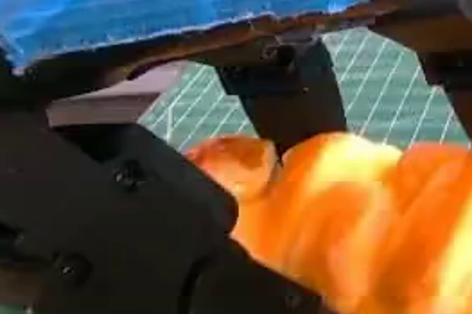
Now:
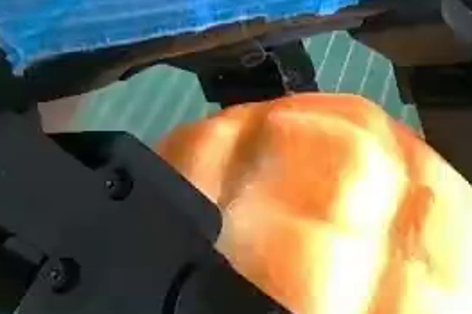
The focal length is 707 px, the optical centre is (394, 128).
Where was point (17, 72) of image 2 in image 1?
on the gripper
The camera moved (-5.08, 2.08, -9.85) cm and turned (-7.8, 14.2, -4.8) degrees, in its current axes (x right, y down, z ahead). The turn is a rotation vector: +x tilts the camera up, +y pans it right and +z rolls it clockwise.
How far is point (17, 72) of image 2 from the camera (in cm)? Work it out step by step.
In image 1: it moves with the camera, so can't triangulate
Depth ≈ 5.9 cm
